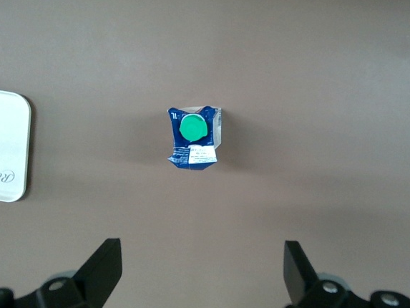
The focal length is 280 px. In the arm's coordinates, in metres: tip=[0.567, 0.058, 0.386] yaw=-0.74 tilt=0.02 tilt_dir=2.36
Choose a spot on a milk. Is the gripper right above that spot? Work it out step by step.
Milk: at (194, 137)
Going straight down, the gripper lands at: (220, 154)
Offset right in the picture: about -0.027 m
Offset up in the picture: about 0.050 m
Picture right, in the arm's axes = (cos(yaw), sin(yaw)) = (cos(-0.74), sin(-0.74)) = (0.738, -0.674)
Picture up, in the arm's axes = (-sin(yaw), cos(yaw)) = (0.674, 0.738)
Move = offset right * picture right + offset up * picture up = -0.027 * (0.738, -0.674) + 0.050 * (0.674, 0.738) = (0.014, 0.055) m
New position = tip + move = (0.567, 0.058) + (0.014, 0.055) = (0.581, 0.113) m
Distance to move = sqrt(0.014^2 + 0.055^2) = 0.057 m
Lined up (within 0.02 m)? 0.057 >= 0.02, so no
